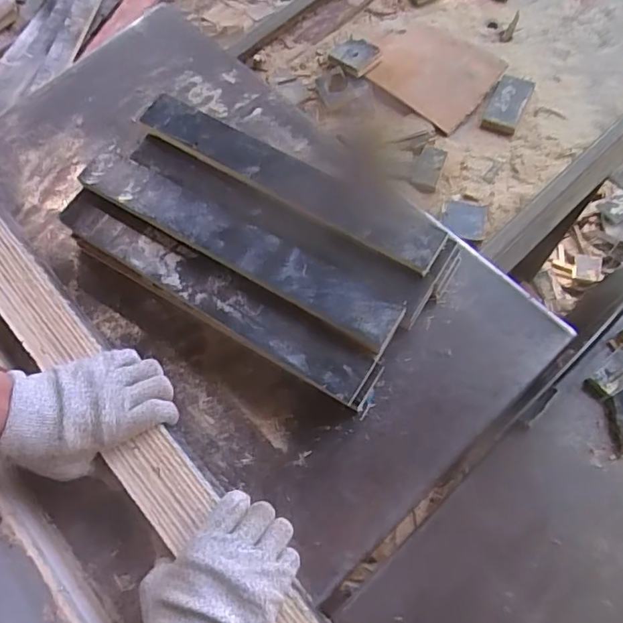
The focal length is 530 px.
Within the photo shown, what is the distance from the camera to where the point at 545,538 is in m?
0.47

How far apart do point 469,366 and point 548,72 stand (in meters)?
0.48

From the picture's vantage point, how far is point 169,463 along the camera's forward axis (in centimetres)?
48.4

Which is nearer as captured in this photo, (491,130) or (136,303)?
(136,303)

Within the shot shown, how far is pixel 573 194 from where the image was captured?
0.69 metres

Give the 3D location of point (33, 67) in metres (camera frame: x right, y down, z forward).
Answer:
(-0.874, -0.767, 1.678)

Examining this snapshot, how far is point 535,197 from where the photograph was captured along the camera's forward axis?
65.5 cm

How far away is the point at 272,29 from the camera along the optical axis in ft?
2.72

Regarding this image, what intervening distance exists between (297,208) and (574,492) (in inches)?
15.13

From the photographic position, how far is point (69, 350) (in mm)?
539

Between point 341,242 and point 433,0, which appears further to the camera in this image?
point 433,0

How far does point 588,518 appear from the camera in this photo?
18.74 inches

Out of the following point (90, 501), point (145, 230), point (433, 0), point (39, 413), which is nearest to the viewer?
point (39, 413)

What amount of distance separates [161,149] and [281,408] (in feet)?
1.11

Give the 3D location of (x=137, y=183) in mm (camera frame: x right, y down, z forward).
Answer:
(-188, -139, 577)

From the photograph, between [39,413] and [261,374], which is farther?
[261,374]

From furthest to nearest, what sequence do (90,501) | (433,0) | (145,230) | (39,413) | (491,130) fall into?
1. (433,0)
2. (491,130)
3. (145,230)
4. (90,501)
5. (39,413)

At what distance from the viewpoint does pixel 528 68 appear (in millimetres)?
760

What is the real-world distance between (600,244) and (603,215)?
8.1 cm

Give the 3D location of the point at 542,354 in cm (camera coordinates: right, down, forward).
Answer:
(22.9, 4.2, 53.0)

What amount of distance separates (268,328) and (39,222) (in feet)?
1.16

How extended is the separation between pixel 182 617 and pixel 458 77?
0.73 meters

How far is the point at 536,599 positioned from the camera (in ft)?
1.49
